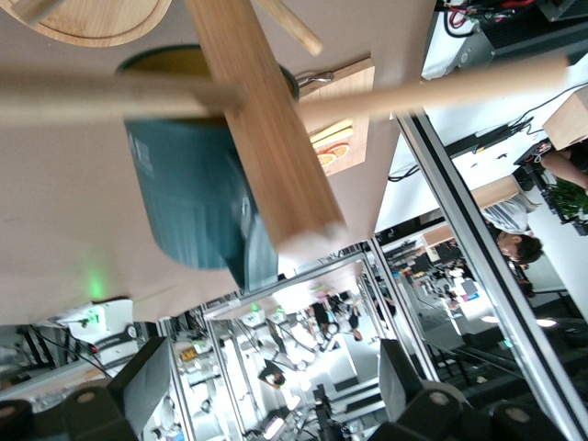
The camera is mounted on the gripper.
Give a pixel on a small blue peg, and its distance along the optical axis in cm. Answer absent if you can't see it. absent
Tell me whether the post at (266, 130) is above or below the gripper axis in the wrist view, and how far. (Unit: cm) A rough figure will do. Digits only. Use signs: + is up. Answer absent if you can't see it. +10
Any peg in view? Return a boolean. True
